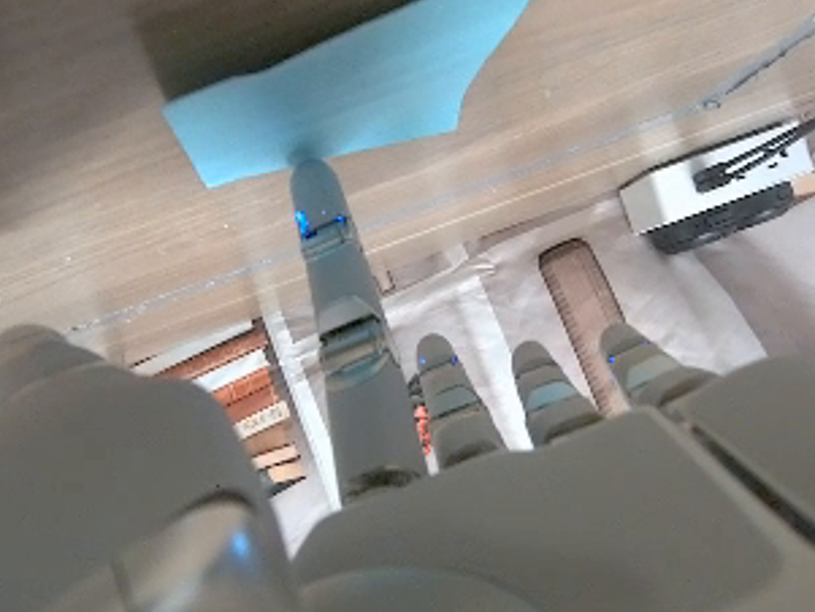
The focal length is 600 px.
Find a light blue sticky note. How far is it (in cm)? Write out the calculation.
Pixel: (364, 93)
Edges: (193, 165), (505, 34)
Apparent span = √((505 − 193)² + (165 − 34)²) = 338 px
Actual span ≈ 8.0 cm
Distance from the camera = focal length × actual span / apparent span = 600 × 8.0 / 338 = 14.2 cm
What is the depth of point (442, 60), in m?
0.141
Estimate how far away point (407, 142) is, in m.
0.199
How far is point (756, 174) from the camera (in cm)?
52.2
